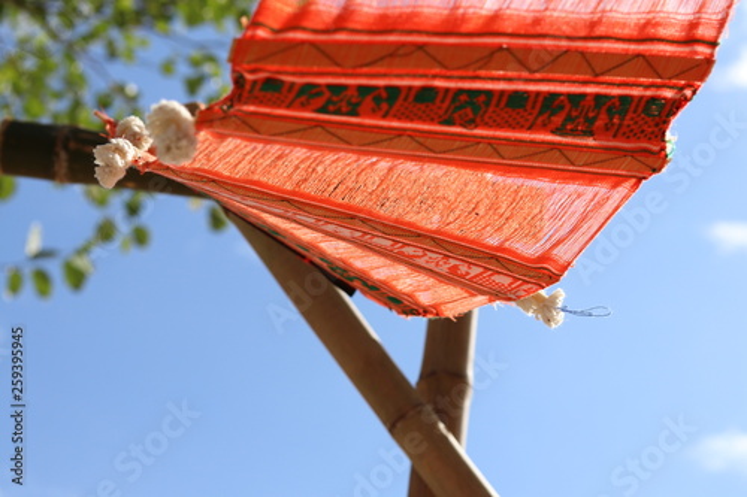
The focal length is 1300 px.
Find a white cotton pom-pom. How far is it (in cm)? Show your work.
Location: (172, 132)
Opposite edges: (163, 100), (181, 163)
Apparent span = √((181 − 163)² + (163 − 100)²) = 66 px
Physical span ≈ 4.9 cm
Depth = focal length × physical span / apparent span = 1300 × 4.9 / 66 = 96.5 cm
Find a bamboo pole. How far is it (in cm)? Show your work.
Location: (447, 379)
Opposite edges: (429, 496), (457, 318)
Apparent span = √((457 − 429)² + (496 − 318)²) = 180 px
Physical span ≈ 20.4 cm
Depth = focal length × physical span / apparent span = 1300 × 20.4 / 180 = 147.3 cm
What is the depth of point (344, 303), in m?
1.461
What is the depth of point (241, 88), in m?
0.990
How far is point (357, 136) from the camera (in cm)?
105.3
